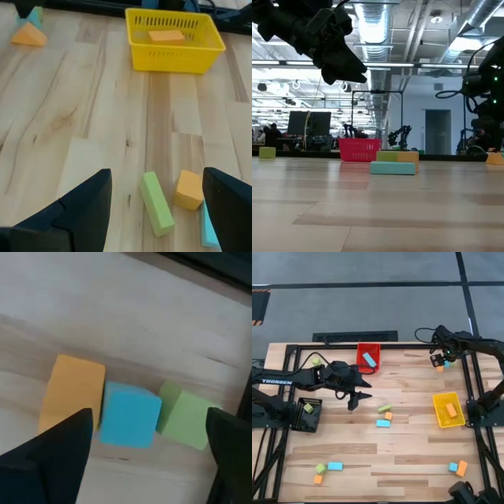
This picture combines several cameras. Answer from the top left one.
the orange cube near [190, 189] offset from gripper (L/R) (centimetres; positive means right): +5
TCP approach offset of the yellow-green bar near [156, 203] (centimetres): 11
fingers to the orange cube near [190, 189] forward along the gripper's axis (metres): 0.13
